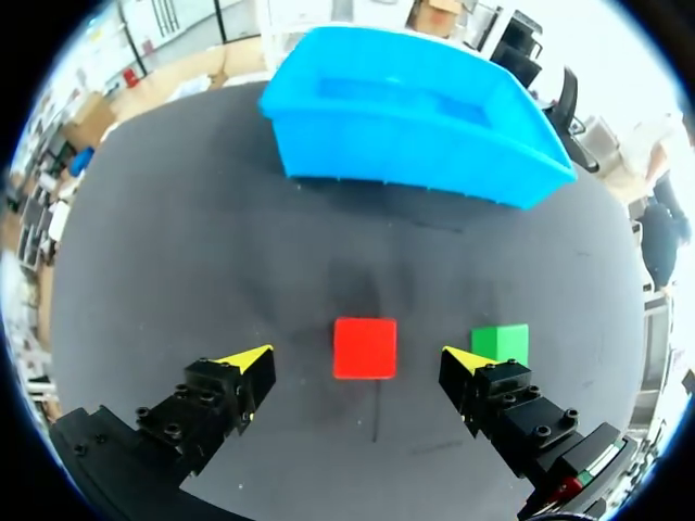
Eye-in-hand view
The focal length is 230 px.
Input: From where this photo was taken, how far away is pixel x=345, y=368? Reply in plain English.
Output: Approximately 4.0 inches.
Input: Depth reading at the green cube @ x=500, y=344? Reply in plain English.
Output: About 4.4 inches from the camera.
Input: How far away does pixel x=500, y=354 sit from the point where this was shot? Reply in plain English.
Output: The camera is 4.4 inches from pixel x=500, y=354.
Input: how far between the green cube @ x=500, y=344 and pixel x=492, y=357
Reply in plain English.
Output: Straight line: 0.4 inches.
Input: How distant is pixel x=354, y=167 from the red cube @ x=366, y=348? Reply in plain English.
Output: Roughly 4.5 inches in a straight line.
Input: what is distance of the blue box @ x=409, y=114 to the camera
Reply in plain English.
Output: 3.8 inches or so.
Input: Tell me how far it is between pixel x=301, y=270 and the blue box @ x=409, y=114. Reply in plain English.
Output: Straight line: 4.3 inches.
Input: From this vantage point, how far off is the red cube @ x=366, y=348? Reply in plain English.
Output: Close to 4.1 inches.
